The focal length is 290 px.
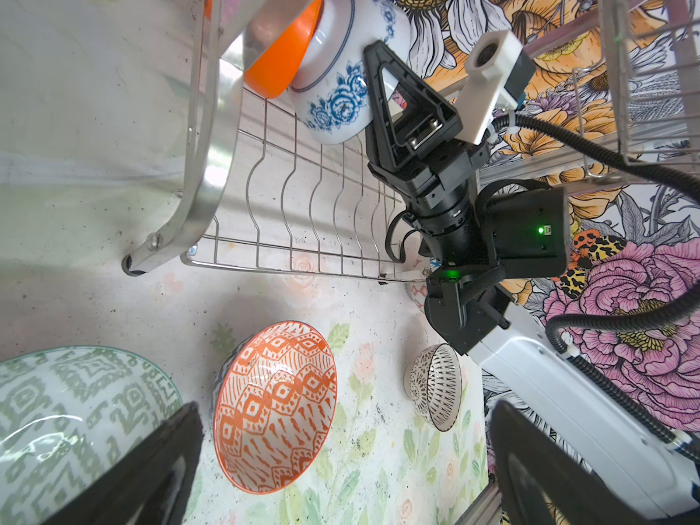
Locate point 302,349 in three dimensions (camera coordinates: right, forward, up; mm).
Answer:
(-47, 288, -78)

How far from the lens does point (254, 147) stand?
30.1cm

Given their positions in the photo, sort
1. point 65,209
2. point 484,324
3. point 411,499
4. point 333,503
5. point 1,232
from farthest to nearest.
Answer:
point 411,499
point 333,503
point 484,324
point 65,209
point 1,232

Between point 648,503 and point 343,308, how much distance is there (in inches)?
11.96

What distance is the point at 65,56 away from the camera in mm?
197

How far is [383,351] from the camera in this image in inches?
17.08

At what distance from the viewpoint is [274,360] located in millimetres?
286

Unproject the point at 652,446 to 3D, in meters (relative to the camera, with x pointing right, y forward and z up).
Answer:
(0.235, 0.235, -0.133)

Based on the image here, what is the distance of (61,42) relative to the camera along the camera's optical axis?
19.7 centimetres

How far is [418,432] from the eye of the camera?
0.486m

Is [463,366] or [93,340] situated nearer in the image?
[93,340]

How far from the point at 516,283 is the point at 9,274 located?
874 millimetres

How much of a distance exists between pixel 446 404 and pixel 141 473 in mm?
481

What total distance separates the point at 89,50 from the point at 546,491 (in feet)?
1.098

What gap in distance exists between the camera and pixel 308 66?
0.683 feet

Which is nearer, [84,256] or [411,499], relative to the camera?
[84,256]

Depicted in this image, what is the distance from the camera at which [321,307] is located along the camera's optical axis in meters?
0.352

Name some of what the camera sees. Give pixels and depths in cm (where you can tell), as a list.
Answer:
- black-and-white patterned bowl [434, 390]
- blue-and-white floral ceramic bowl [337, 102]: 21.7 cm
- grey-green patterned bowl [29, 432]: 16.7 cm
- orange-and-white patterned bowl [274, 405]: 28.3 cm
